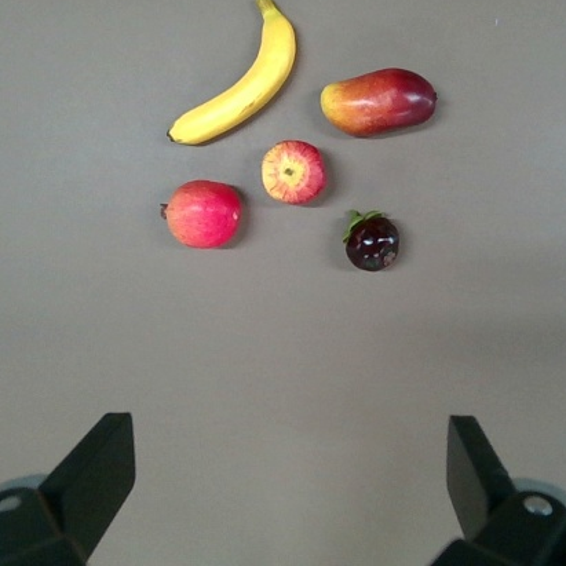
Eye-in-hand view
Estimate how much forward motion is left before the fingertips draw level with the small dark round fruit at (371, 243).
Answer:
40.7 centimeters
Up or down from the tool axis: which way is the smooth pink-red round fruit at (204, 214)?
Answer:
up
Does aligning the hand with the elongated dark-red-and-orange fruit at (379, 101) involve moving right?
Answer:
yes
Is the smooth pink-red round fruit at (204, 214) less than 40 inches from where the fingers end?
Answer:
yes
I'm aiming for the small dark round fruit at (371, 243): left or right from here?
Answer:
right
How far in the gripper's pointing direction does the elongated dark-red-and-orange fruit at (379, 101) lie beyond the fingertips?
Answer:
40.2 centimeters
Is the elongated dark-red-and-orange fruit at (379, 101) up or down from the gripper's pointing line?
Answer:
up
